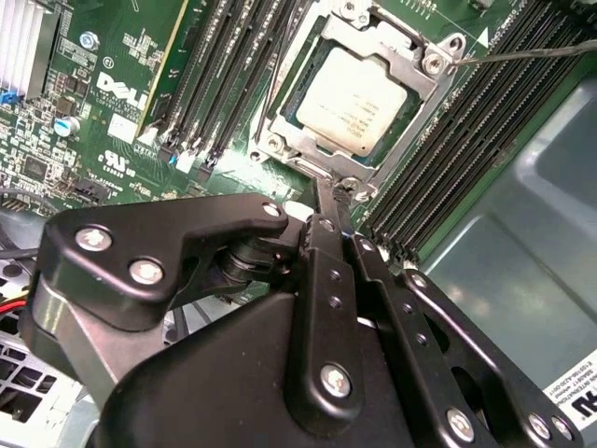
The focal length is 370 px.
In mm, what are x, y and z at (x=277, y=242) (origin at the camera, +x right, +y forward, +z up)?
(-6, 113, -6)

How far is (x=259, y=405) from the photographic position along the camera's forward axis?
2.36 inches

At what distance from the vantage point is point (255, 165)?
19.8 cm

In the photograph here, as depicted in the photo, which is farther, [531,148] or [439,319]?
[531,148]

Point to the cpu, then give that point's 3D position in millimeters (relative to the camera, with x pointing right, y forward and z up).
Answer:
(354, 93), at (27, 173, 60)

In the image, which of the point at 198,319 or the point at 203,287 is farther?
the point at 198,319

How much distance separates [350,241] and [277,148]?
0.077 meters

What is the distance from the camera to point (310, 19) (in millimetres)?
165

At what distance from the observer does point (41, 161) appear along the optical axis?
19.9 cm

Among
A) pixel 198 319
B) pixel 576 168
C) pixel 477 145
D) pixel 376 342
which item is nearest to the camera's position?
pixel 376 342

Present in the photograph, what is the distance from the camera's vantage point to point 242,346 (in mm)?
69

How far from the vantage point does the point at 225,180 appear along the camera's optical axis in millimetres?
203

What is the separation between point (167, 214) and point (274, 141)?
0.354ft

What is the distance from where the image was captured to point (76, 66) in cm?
17.7

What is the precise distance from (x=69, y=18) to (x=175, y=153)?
0.249 feet

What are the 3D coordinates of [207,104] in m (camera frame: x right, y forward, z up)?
(-0.044, 0.181, 0.058)

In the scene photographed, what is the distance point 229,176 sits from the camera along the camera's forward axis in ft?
0.663

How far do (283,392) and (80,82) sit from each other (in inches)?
7.22
